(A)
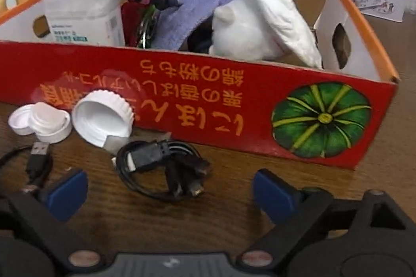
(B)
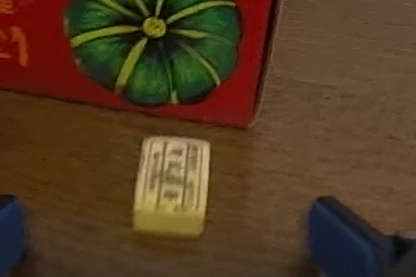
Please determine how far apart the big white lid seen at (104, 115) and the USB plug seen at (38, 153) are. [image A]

5.6 cm

